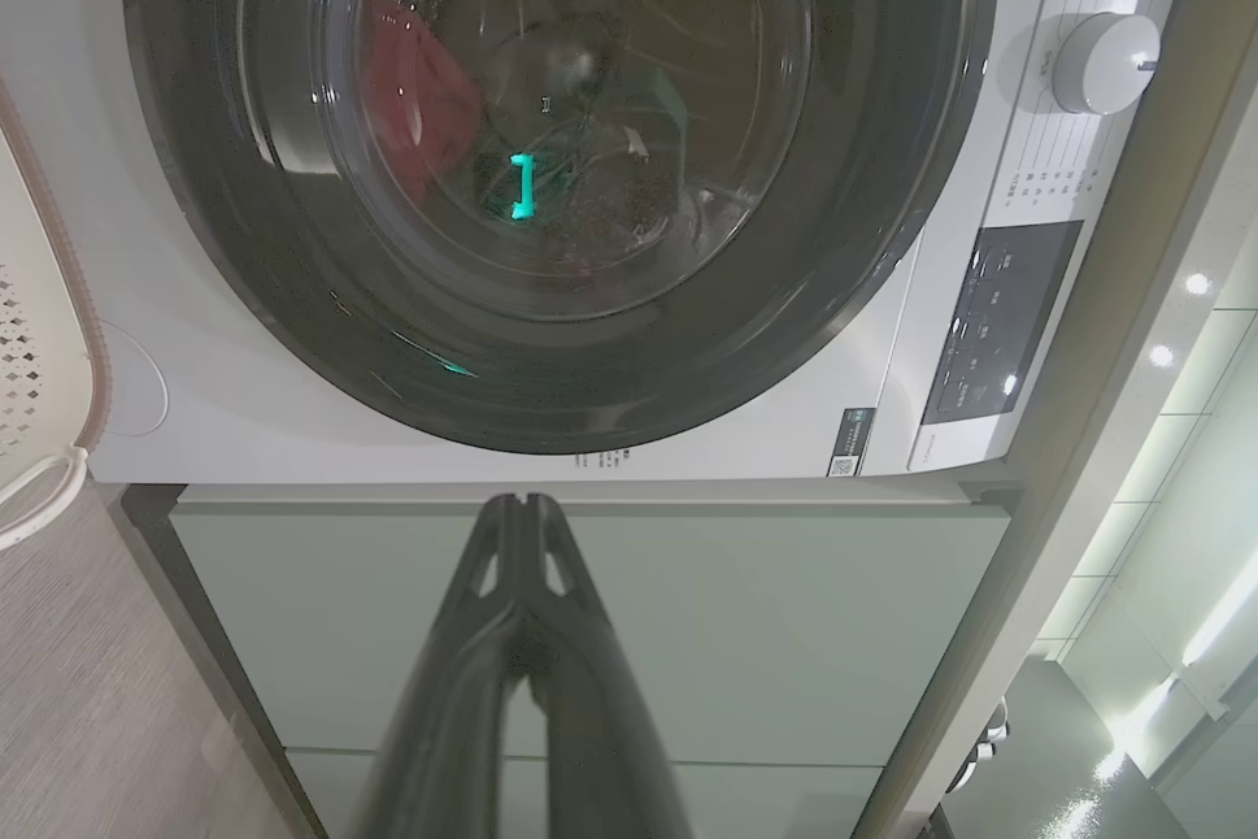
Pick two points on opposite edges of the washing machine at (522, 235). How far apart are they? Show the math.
Actual size ≈ 71.4 cm
Opposite edges: (94, 235), (1091, 235)
Size in the image = 1091 - 94 = 997 px
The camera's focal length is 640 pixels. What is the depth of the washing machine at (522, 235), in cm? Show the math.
Distance = focal length · actual size / size in the image = 640 · 71.4 / 997 = 45.8 cm
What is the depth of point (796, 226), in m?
0.419
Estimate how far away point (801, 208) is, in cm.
41.2
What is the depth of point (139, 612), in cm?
70.2
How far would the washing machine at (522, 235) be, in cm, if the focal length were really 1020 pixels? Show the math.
Distance = focal length · actual size / size in the image = 1020 · 71.4 / 997 = 73.0 cm
